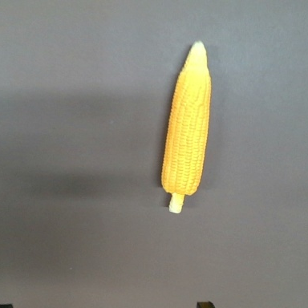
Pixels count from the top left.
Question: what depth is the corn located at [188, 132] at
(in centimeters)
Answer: 36.7

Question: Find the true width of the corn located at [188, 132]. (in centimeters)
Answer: 4.9

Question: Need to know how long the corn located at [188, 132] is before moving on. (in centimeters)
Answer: 21.1

